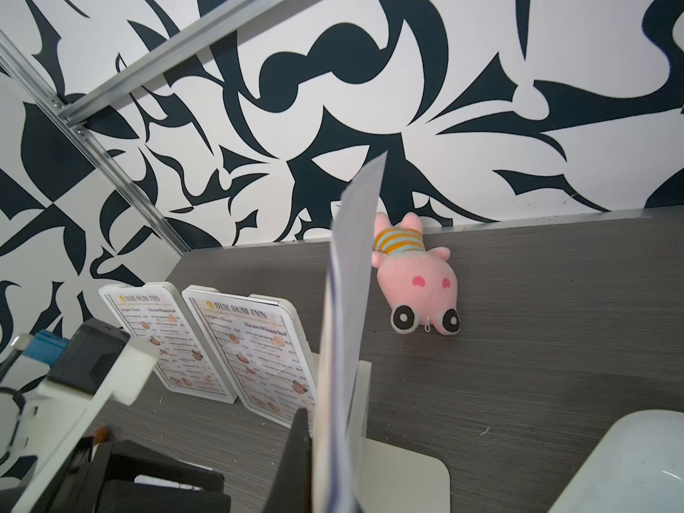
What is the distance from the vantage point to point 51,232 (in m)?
0.596

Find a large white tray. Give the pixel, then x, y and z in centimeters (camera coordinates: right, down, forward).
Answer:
(659,466), at (27.2, 16.8, 26.7)

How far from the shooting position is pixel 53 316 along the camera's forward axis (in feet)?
1.949

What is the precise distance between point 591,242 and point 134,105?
2.783 ft

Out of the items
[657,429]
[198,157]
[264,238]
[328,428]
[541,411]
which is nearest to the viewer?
[328,428]

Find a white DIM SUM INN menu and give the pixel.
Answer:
[349, 311]

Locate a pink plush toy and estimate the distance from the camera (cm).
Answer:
[420,284], 38.9 cm

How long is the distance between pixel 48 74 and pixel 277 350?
748 mm

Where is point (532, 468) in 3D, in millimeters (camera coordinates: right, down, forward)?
(188, 197, 299)

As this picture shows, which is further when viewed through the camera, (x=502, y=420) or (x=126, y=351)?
(x=502, y=420)

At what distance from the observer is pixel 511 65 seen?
15.58 inches

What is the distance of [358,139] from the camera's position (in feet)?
1.678

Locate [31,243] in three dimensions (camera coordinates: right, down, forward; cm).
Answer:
(-66.3, -2.6, 56.4)

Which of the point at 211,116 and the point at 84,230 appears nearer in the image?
the point at 211,116

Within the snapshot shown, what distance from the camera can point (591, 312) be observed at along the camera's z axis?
1.245 ft

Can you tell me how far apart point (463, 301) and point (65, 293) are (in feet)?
2.741

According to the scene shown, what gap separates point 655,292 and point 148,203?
3.356ft

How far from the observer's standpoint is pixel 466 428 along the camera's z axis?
13.28 inches

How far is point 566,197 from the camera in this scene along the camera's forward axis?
0.493m

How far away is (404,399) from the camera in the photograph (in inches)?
14.88
